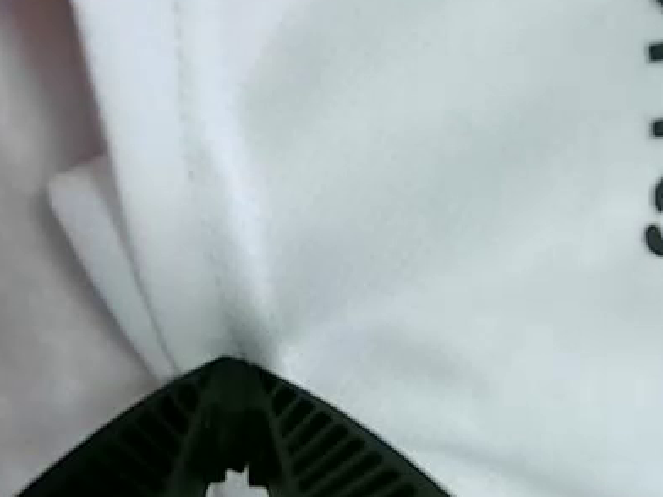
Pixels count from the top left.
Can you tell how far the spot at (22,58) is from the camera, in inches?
3.9
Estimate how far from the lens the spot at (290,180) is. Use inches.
4.3
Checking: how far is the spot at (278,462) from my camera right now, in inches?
4.0
